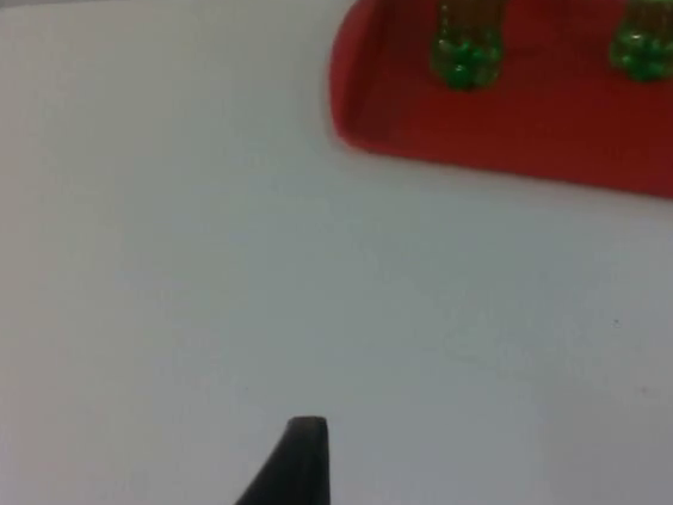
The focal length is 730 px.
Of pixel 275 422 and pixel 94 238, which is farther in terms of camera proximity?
pixel 94 238

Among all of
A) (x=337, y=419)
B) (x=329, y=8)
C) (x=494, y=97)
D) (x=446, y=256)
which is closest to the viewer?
(x=337, y=419)

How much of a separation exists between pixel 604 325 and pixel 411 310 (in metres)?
0.123

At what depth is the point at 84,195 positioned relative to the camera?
555mm

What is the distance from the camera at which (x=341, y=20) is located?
0.704 metres

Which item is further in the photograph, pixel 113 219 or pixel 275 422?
pixel 113 219

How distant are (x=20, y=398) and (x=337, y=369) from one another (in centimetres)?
19.0

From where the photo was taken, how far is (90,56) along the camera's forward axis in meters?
0.672

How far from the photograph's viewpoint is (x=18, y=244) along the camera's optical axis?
0.526 m

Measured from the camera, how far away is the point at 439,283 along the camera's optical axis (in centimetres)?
49.3

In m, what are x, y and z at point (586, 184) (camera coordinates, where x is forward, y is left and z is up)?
(0.546, -0.186, 0.051)

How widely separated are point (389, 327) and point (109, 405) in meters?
0.177

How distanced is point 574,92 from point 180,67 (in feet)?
1.121

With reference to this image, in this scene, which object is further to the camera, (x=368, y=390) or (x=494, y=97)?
(x=494, y=97)

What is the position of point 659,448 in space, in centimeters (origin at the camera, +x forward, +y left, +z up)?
(41.2, -18.2, -11.0)

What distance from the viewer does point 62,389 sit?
1.468ft

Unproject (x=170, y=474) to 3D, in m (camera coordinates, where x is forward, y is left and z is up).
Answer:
(0.410, 0.093, -0.124)

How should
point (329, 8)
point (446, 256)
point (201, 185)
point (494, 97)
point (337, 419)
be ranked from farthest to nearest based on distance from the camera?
point (329, 8), point (494, 97), point (201, 185), point (446, 256), point (337, 419)

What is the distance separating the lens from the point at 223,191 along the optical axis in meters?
0.555

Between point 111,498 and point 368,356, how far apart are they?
167mm

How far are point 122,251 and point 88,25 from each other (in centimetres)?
29.5

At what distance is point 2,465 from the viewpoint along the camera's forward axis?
1.367 feet

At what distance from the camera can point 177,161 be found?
1.895 feet
